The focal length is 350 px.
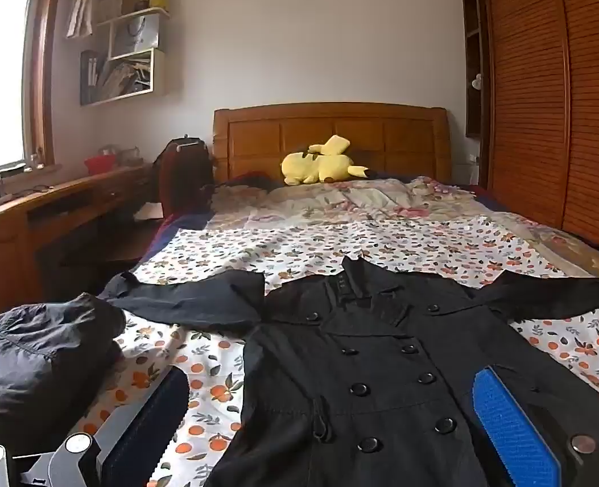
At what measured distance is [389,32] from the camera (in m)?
1.959

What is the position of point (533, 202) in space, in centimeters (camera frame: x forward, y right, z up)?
(132.2, 104.8, 20.8)

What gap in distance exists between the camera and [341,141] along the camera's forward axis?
6.363 ft

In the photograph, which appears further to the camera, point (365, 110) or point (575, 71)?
point (365, 110)

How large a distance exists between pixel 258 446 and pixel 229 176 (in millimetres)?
1937

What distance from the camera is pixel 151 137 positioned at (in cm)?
219.2

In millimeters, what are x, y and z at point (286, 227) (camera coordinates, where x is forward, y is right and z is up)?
(1310, -47, 59)

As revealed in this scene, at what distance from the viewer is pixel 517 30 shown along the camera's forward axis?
1.236 m

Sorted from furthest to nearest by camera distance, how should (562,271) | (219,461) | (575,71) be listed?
1. (575,71)
2. (562,271)
3. (219,461)

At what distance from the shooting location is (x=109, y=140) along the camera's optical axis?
2.186 meters

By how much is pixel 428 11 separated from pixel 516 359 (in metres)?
2.350

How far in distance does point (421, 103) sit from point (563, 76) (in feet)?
3.818

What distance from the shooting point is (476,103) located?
1.967 meters

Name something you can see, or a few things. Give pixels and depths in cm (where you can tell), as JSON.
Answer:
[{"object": "black double-breasted button-front coat", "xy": [362, 400], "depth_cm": 41.8}, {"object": "folded dark garment", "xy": [15, 372]}, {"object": "wooden headboard", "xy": [331, 130], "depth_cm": 207.5}]

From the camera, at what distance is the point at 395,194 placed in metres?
1.722

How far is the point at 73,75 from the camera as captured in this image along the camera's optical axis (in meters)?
1.719

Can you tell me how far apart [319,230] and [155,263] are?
59.2cm

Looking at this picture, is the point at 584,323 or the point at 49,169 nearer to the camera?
the point at 584,323
